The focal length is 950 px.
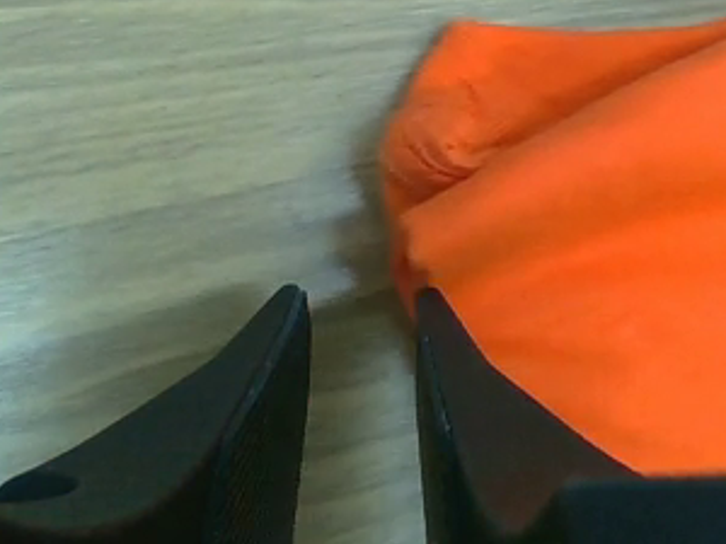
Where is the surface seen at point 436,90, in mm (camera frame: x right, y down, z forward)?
(13, -31, 162)

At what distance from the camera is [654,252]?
159 millimetres

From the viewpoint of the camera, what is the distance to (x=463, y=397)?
0.328ft

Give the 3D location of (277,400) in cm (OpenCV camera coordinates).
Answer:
(-1.1, 1.7, 12.8)

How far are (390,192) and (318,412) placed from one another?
40 mm

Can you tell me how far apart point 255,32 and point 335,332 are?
54 millimetres

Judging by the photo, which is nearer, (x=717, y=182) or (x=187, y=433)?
(x=187, y=433)

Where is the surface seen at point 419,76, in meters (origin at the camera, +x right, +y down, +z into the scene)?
(0.010, -0.034, 0.163)

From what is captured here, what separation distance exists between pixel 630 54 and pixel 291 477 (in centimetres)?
9.3

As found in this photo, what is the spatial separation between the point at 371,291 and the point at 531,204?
0.033 metres

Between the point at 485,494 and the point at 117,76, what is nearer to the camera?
the point at 485,494

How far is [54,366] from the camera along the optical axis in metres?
0.156

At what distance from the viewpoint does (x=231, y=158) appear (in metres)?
0.162

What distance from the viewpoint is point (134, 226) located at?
0.520 ft

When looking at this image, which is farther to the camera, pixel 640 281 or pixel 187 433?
pixel 640 281

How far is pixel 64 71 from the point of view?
0.156 metres

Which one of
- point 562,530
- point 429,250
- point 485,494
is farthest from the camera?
point 429,250

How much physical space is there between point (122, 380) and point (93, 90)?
0.158 feet

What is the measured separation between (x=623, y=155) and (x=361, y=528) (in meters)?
0.077

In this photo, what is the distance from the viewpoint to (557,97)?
16.3 centimetres

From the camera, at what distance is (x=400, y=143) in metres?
0.160

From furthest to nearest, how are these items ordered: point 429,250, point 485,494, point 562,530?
point 429,250, point 485,494, point 562,530

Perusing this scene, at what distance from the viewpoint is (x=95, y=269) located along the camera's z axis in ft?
0.517
